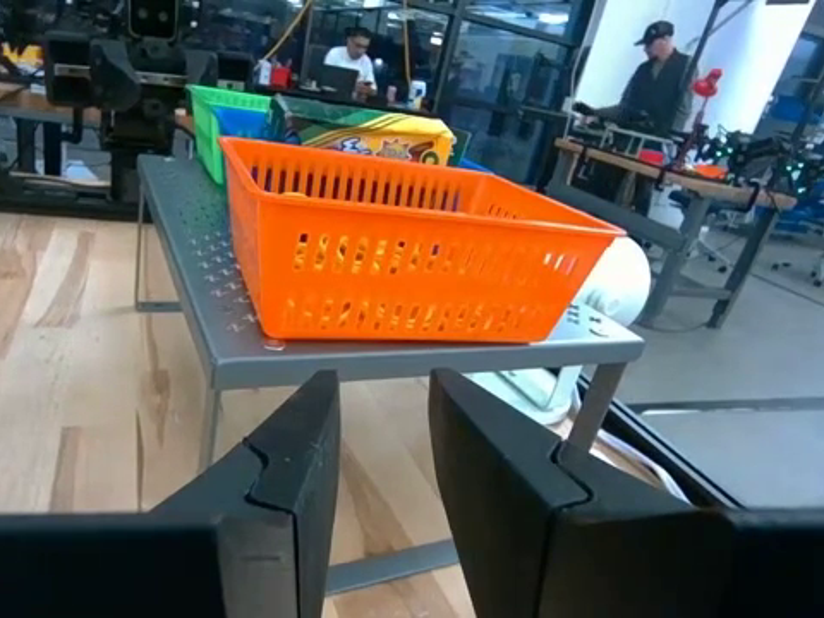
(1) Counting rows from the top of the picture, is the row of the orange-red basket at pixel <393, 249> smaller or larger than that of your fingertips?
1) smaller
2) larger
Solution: 1
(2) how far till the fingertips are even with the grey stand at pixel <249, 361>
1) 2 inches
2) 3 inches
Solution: 2
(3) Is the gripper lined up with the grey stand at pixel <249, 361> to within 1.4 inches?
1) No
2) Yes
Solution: 1
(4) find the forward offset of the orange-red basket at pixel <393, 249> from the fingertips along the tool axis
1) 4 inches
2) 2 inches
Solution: 1
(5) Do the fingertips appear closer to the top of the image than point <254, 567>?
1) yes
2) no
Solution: 1
